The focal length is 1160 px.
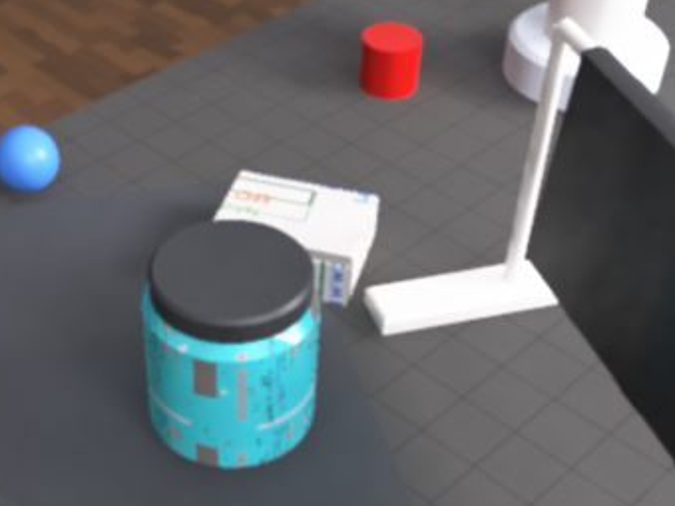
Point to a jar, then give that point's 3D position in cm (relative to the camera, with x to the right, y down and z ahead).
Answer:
[231,341], at (-4.6, 3.8, 49.9)

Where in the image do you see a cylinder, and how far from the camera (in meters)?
[389, 60], 0.808 meters

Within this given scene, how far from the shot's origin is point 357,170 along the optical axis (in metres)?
0.757

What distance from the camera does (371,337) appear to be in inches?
24.91

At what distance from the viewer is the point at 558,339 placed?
640 millimetres

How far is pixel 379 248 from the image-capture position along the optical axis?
2.280ft

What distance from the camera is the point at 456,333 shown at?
0.639 m

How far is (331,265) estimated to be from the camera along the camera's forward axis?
63.5 centimetres

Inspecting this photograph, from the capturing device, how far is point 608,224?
1.743 ft

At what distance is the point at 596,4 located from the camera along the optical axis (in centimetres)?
79.3
